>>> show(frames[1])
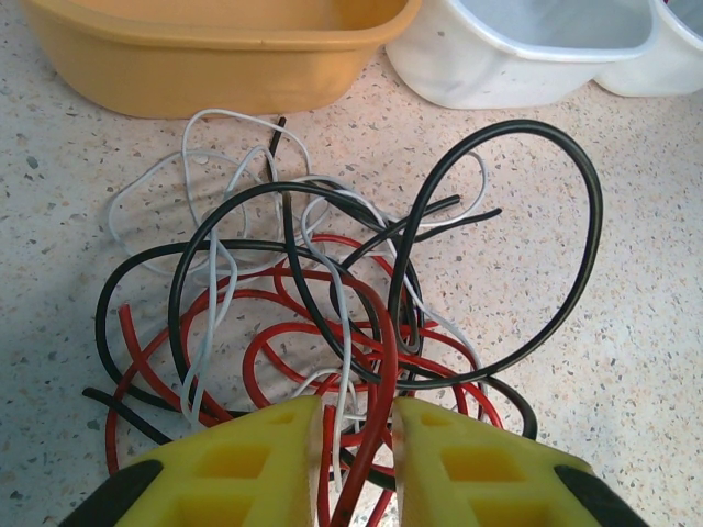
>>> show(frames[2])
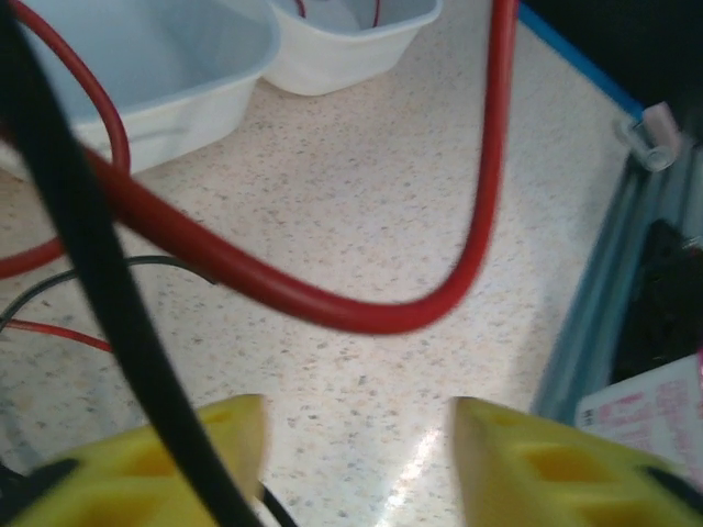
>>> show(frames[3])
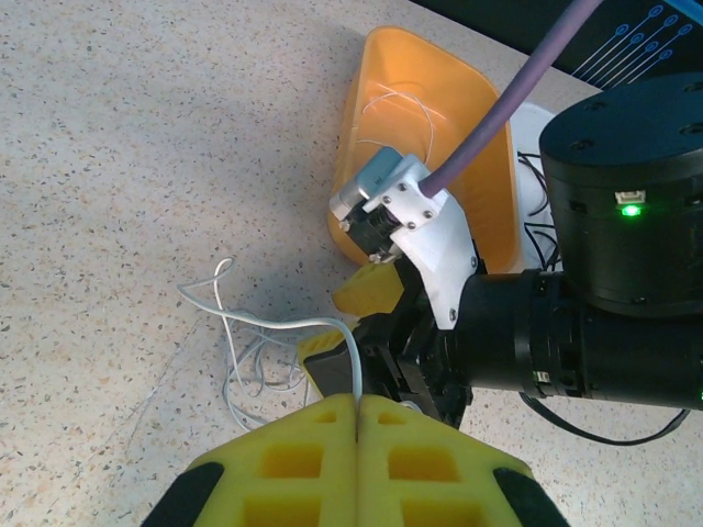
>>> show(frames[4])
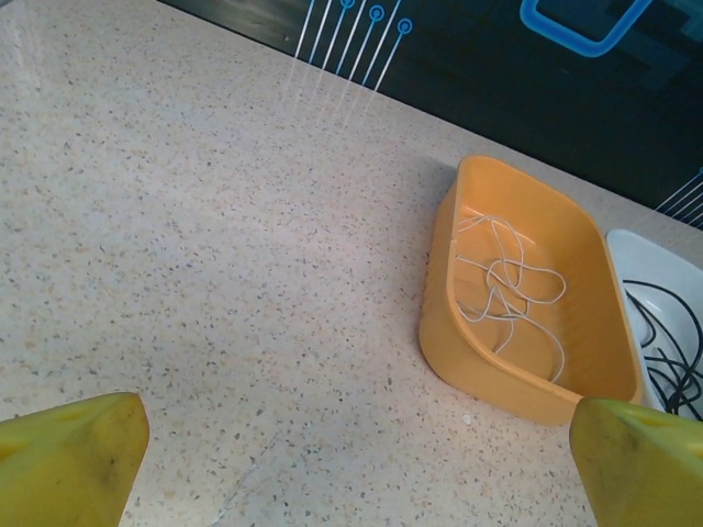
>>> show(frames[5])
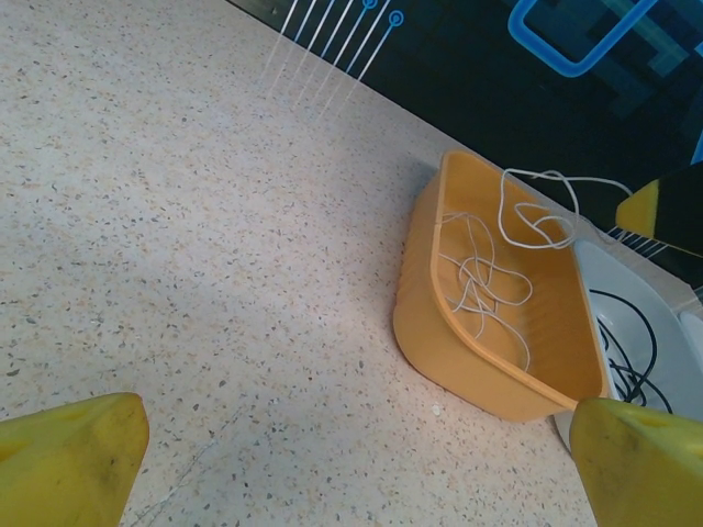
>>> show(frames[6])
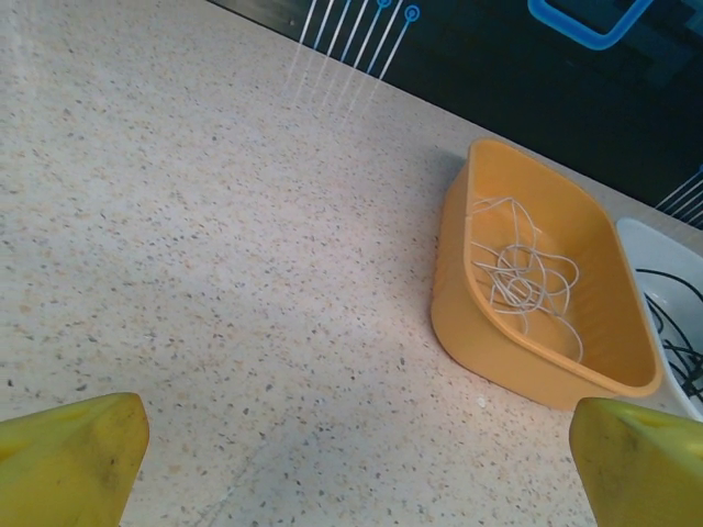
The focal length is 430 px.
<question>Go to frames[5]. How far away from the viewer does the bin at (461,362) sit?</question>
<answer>272 millimeters</answer>
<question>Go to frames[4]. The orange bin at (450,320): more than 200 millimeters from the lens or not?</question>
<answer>yes</answer>
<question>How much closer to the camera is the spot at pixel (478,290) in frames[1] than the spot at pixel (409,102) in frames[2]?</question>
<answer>131 millimeters</answer>
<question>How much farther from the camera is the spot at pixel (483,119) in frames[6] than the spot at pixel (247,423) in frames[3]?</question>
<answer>322 millimeters</answer>
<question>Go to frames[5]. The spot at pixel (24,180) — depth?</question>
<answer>238 millimeters</answer>
